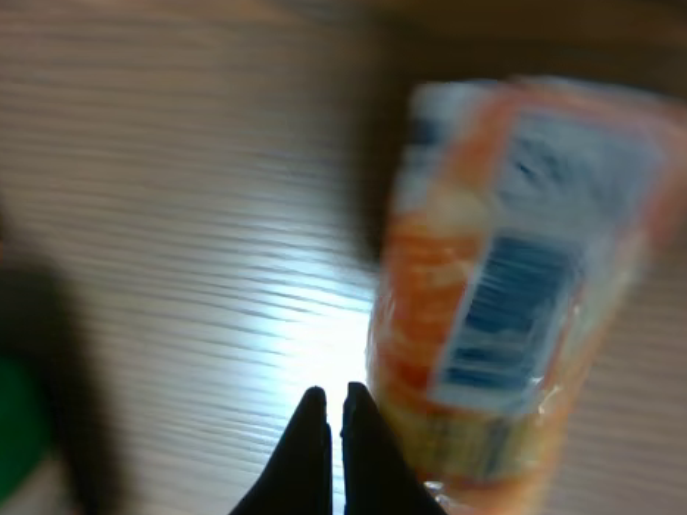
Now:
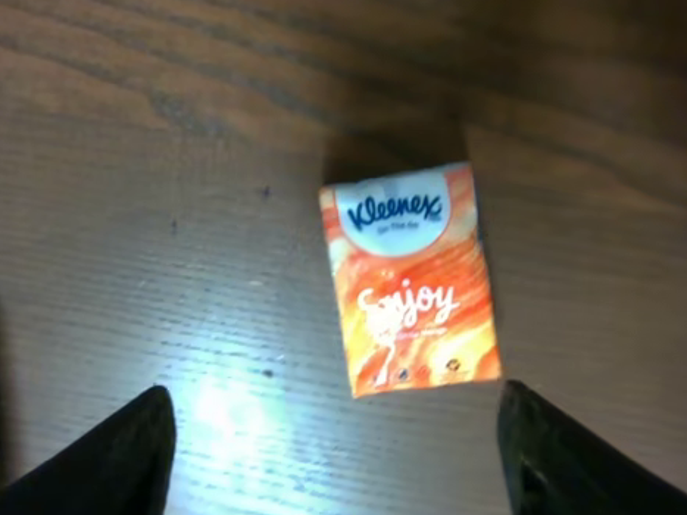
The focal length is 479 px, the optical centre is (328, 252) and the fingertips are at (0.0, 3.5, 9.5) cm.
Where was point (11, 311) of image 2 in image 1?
[96, 302]
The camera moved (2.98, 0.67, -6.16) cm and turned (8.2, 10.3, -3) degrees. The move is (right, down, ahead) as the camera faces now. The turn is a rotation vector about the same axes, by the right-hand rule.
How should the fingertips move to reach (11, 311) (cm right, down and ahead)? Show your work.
In image 1: (96, 302)
Lens distortion: small
Without the rotation = (96, 302) rotated by (-8.2, -10.3, 3) degrees = (-35, 367)
Parallax in y = 367 - 311 = 56 px
Pixels from centre = 367 - 252 = 115 px
Depth = (focal length · move down - pixels from centre · move ahead) / parallax = (479 · 0.67 - 115 · (-6.16)) / 56 = (320.93 - (-708.4)) / 56 = 1029.33 / 56 = 18.4 cm
Right of the camera = (x - centre x) · depth / focal length = (11 - 328) · 18.4 / 479 = -12.2 cm
Down from the camera = (y - centre y) · depth / focal length = (311 - 252) · 18.4 / 479 = 2.3 cm
Offset = (right, down, depth) - fingertips = (-12.2, 2.3, 18.4) - (0.0, 3.5, 9.5) = (-12.2, -1.2, 8.9) cm
Between the fingers? no
